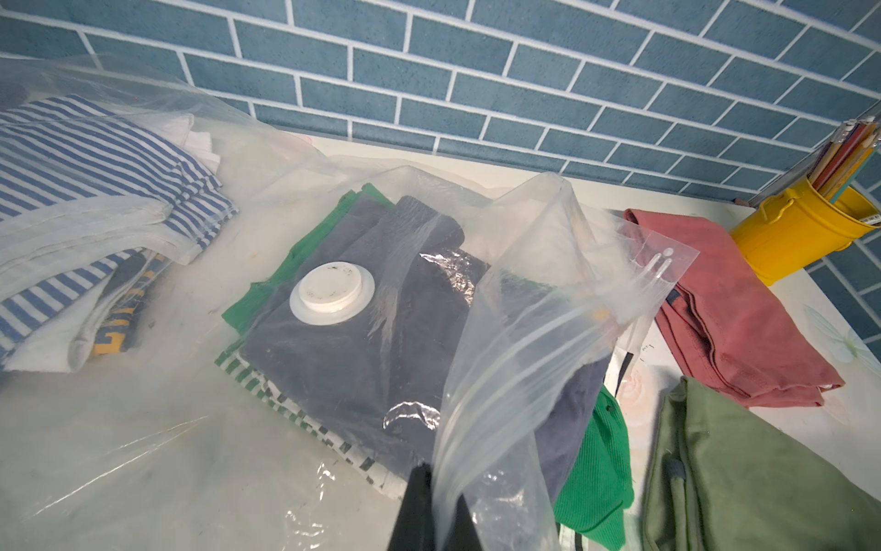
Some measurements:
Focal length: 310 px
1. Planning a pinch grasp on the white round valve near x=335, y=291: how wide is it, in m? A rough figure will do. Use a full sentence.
The true width of the white round valve near x=335, y=291 is 0.07 meters.
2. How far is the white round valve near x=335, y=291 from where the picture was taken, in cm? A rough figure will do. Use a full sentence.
The distance between the lens and the white round valve near x=335, y=291 is 24 centimeters.
